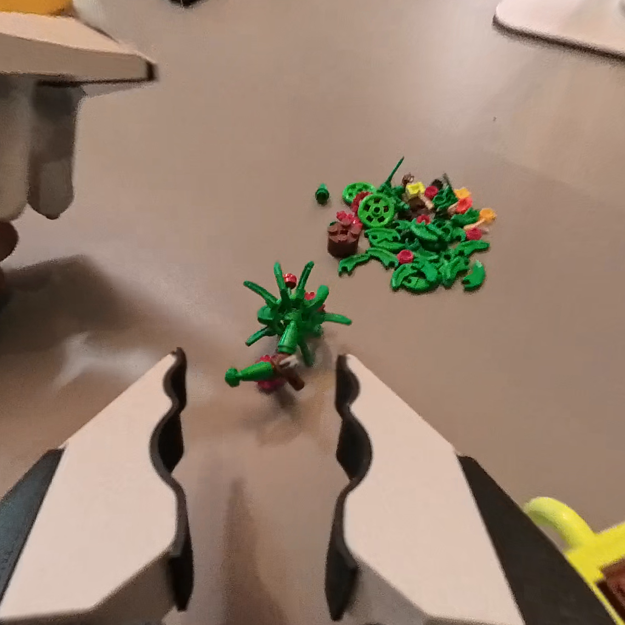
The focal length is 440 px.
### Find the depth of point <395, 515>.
Estimated at 2.9 inches.

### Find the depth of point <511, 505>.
Estimated at 3.1 inches.

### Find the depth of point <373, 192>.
Estimated at 10.5 inches.

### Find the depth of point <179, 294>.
Estimated at 8.8 inches.

